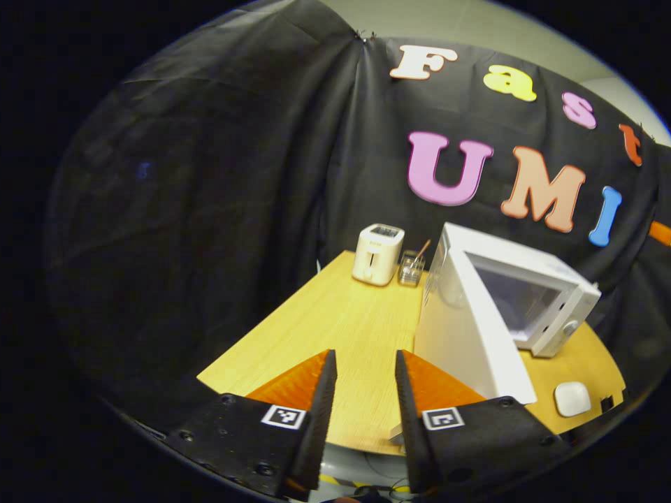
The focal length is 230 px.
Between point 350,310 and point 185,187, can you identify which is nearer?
point 185,187

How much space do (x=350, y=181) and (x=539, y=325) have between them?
856 millimetres

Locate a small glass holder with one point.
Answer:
(410, 269)

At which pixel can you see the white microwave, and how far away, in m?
(556, 307), 0.302 m

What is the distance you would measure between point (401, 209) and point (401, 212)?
1.2 cm

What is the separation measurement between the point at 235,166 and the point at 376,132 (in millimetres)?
570

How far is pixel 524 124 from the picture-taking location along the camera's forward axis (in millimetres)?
477

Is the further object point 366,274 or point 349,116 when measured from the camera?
point 349,116

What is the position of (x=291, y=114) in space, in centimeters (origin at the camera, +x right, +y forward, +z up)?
(-15.3, 54.9, 46.3)

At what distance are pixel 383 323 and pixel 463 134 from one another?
0.78m

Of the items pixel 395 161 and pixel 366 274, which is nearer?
pixel 366 274

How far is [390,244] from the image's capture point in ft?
2.01

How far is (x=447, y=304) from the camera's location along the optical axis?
287mm

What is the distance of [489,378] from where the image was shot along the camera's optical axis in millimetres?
109

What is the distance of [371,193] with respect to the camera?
0.85 m

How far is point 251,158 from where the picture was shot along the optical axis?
510 mm

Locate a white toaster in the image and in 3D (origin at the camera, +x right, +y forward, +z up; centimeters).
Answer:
[377,255], at (12.0, 62.9, -1.2)

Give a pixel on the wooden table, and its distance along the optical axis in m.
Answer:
[342,328], 0.470 m

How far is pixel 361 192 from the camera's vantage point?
859 millimetres

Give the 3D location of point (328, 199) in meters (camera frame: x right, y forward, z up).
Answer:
(-0.031, 0.901, 0.243)

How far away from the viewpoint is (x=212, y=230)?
1.597 ft
